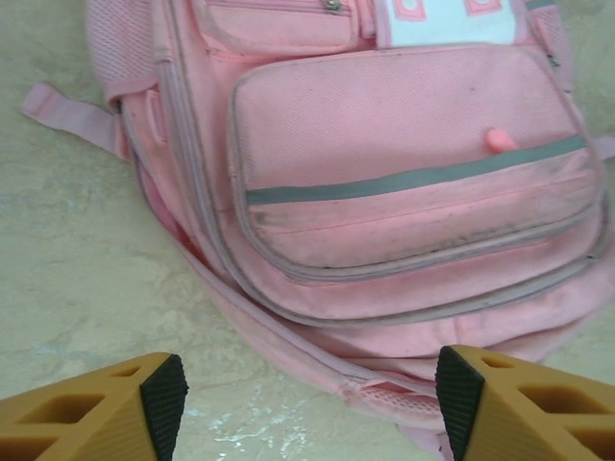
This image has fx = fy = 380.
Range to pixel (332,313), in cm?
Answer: 21 cm.
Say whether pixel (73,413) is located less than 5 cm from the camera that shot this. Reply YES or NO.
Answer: NO.
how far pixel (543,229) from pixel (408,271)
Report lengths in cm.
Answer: 9 cm.
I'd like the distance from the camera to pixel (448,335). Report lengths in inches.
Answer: 9 in.
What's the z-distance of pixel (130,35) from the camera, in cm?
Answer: 25 cm.
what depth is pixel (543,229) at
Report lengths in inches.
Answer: 9 in.
